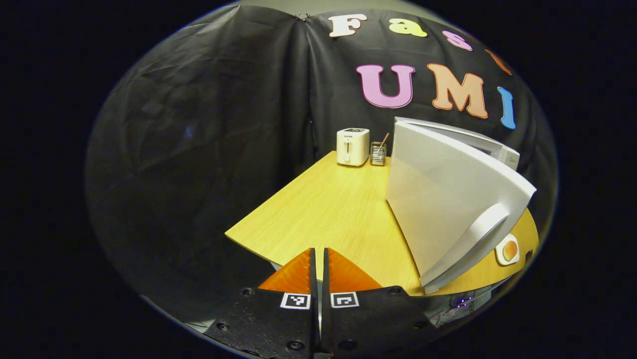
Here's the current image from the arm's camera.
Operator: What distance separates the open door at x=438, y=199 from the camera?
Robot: Its depth is about 184 millimetres.
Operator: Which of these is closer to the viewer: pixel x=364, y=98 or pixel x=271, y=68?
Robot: Pixel x=271, y=68 is nearer the lens.
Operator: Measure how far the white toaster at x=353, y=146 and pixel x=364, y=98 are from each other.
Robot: Somewhere around 356 millimetres.
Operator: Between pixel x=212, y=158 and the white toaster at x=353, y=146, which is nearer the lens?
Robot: Pixel x=212, y=158, it seems.
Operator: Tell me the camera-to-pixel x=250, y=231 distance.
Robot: That's 347 millimetres.
